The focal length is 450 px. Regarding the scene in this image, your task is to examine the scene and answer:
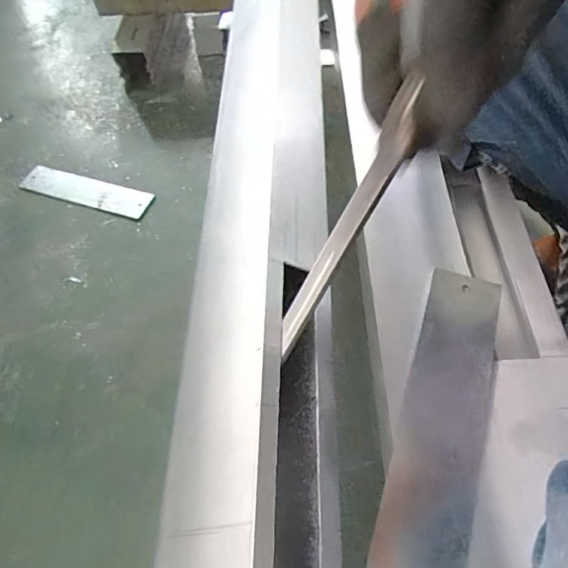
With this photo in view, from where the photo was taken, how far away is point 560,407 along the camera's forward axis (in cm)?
33.2

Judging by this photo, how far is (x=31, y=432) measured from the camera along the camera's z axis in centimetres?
56.0

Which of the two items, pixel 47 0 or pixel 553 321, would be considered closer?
pixel 553 321

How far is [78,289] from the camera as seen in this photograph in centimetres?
67.9

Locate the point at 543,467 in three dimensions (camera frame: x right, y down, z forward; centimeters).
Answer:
(17.5, 12.4, 30.5)

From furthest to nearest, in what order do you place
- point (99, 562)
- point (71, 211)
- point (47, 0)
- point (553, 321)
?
point (47, 0) → point (71, 211) → point (99, 562) → point (553, 321)

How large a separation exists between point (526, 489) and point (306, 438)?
0.154 meters

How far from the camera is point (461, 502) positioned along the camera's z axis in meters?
0.304

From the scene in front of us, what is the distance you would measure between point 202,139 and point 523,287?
64.5cm

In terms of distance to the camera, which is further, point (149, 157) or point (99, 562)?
point (149, 157)

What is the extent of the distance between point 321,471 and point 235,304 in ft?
0.423

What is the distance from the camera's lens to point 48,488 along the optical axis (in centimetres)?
52.4

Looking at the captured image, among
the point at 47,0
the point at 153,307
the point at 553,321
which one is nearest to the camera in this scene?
the point at 553,321

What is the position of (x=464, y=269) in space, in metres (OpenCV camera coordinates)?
(0.159, -0.012, 0.396)

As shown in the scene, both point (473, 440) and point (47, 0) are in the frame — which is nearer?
point (473, 440)

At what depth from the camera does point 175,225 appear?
0.745 metres

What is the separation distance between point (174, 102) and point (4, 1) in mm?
658

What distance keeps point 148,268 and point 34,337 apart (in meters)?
0.185

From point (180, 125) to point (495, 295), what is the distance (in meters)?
0.693

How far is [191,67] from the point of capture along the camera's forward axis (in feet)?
3.172

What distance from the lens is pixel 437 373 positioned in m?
0.346

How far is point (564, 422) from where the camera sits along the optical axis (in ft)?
1.064

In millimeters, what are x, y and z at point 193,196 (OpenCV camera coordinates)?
(-156, -150, 778)
